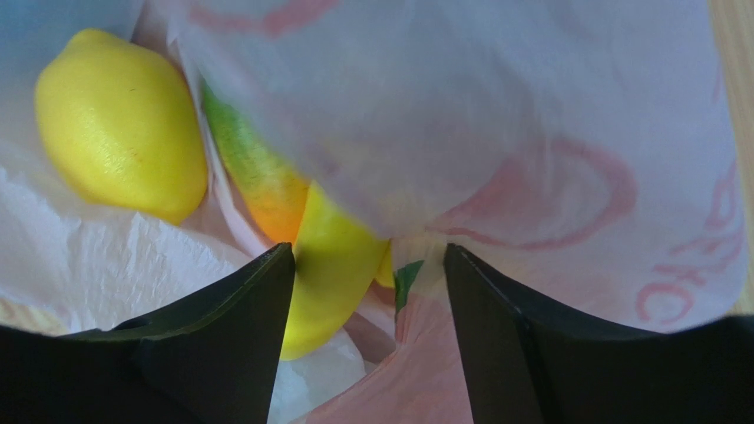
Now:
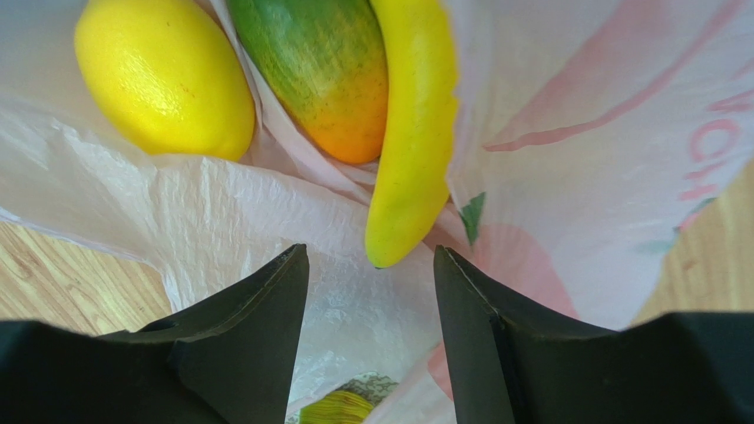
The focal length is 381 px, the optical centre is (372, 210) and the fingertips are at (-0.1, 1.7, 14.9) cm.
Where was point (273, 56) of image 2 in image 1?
[229, 130]
